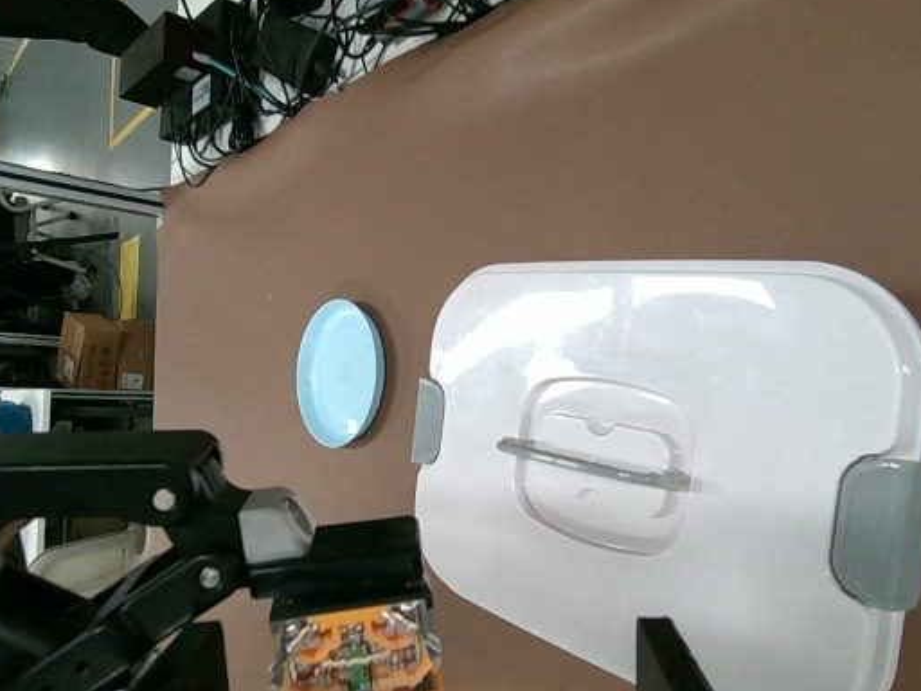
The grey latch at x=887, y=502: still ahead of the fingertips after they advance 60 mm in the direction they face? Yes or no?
Yes.
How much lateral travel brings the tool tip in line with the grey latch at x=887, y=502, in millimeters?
right by 190
